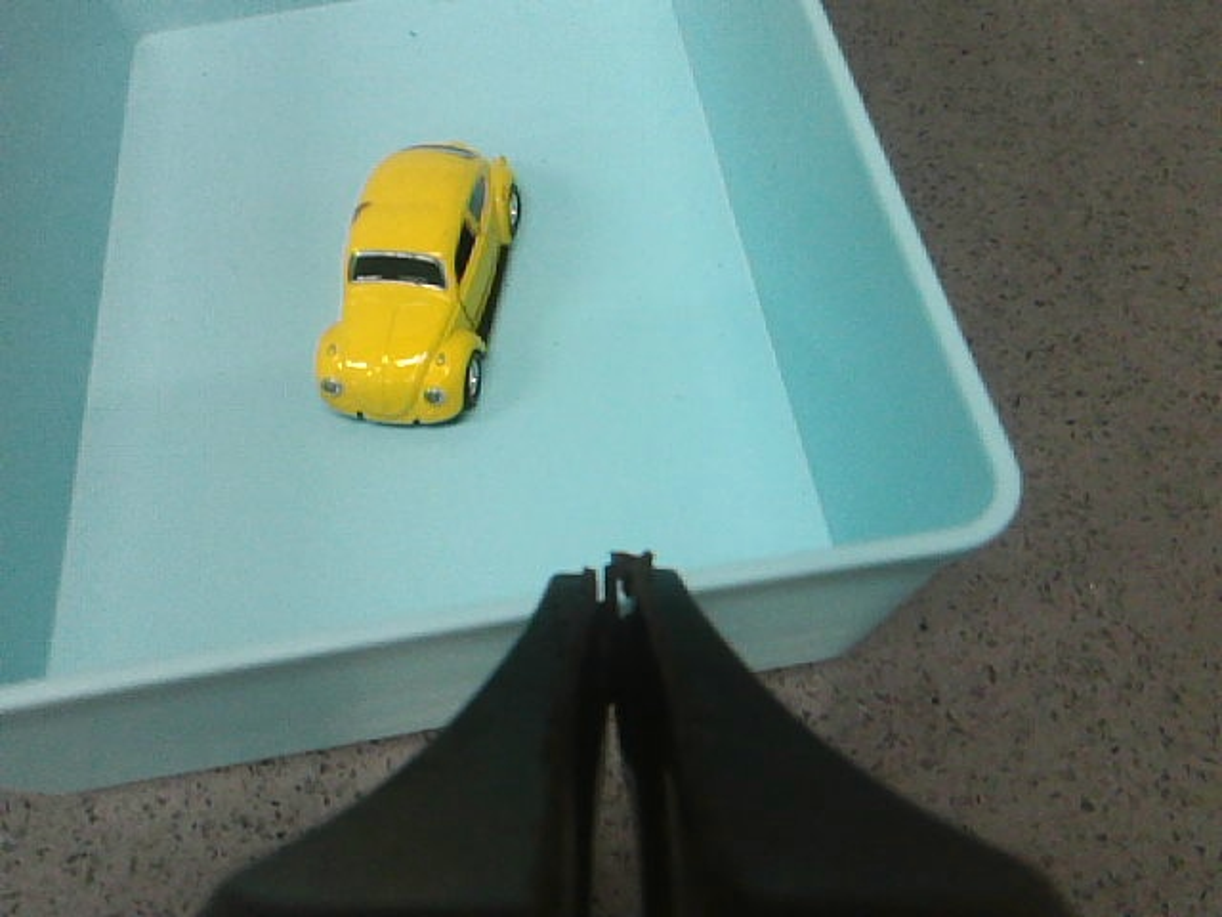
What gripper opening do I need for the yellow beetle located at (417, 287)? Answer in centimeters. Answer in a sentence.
The true width of the yellow beetle located at (417, 287) is 5 cm.
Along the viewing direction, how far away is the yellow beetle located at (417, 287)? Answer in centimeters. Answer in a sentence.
The distance from the camera to the yellow beetle located at (417, 287) is 28 cm.
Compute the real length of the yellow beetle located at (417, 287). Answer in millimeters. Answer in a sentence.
At its longest, the yellow beetle located at (417, 287) measures roughly 91 mm.
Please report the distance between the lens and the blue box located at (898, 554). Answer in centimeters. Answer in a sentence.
The distance between the lens and the blue box located at (898, 554) is 16 cm.
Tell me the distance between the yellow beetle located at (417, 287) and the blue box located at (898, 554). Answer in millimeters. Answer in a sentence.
The vector from the yellow beetle located at (417, 287) to the blue box located at (898, 554) has a length of 173 mm.
